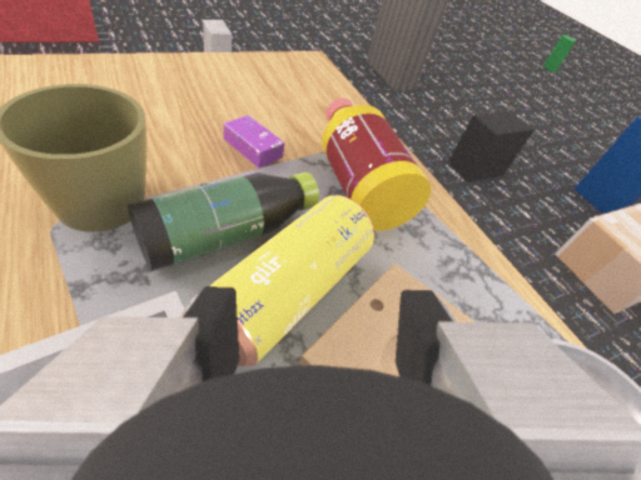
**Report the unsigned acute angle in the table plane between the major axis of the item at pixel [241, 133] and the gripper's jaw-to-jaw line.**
about 43 deg

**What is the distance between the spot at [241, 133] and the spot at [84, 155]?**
about 6.4 inches

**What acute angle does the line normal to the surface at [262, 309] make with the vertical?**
about 31 deg

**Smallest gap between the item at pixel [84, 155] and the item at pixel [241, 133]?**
about 3.7 inches

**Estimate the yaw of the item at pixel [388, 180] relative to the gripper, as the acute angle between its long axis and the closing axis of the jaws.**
about 72 deg

